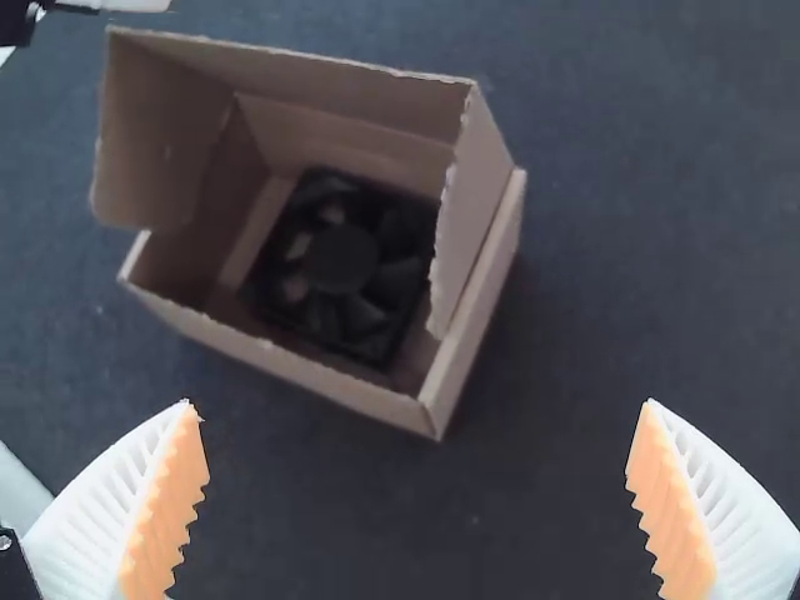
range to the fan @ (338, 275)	37.7 centimeters
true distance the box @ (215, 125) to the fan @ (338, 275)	10.9 centimeters
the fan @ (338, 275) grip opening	9.5 centimeters
